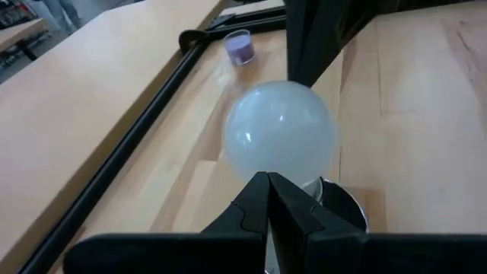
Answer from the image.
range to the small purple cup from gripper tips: 15 inches
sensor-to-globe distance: 5 inches
